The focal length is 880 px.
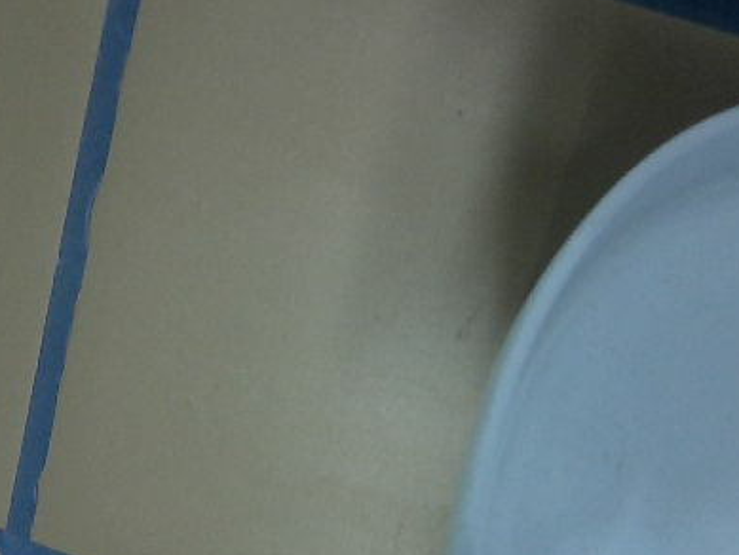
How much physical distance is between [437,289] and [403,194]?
0.099 feet

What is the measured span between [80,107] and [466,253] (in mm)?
128

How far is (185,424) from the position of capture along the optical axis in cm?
29.0

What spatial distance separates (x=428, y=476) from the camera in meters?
0.277

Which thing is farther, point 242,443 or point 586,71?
point 242,443

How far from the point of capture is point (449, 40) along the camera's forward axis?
25.2 cm

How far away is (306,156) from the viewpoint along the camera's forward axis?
0.266 meters

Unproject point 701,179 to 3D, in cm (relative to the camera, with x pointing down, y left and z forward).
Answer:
(-2.3, -7.8, 20.8)

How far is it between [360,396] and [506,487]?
0.085 m

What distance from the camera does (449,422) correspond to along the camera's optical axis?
27.2cm

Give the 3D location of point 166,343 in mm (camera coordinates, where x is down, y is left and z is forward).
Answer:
(21, 66, 286)

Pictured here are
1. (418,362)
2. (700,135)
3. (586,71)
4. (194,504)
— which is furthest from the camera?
(194,504)

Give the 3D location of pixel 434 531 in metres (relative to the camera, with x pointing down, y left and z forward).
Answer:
(0.082, -0.021, 0.280)

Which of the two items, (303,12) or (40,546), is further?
(40,546)

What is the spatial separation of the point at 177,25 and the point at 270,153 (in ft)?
0.151

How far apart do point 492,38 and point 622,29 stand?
35 mm

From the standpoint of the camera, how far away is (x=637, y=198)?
200 mm

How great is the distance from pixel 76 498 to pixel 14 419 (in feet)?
0.115

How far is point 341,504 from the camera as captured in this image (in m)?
0.285

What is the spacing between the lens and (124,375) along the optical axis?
0.956 feet

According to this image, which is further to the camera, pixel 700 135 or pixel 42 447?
pixel 42 447

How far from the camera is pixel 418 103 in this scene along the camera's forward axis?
25.7 centimetres

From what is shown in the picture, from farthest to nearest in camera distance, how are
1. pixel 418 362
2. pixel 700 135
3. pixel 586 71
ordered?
pixel 418 362
pixel 586 71
pixel 700 135
